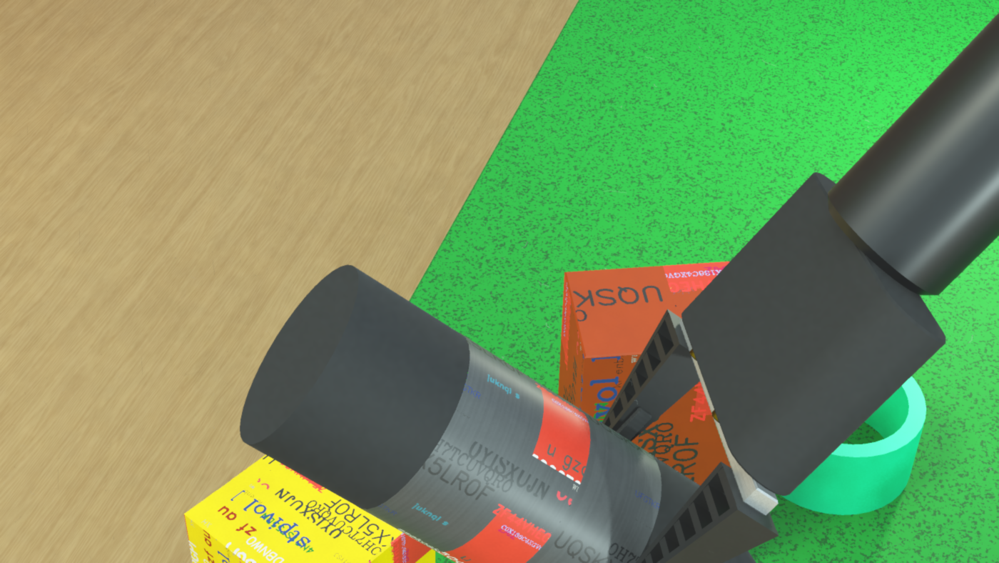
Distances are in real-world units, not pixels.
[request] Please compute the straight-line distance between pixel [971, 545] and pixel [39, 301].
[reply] 1.541 m
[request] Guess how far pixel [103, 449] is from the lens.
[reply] 1.905 m
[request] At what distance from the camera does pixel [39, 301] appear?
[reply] 2.118 m
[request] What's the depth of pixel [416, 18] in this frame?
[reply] 2.711 m
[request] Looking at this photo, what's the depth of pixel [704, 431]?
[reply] 0.785 m
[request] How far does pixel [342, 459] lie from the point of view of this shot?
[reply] 0.432 m
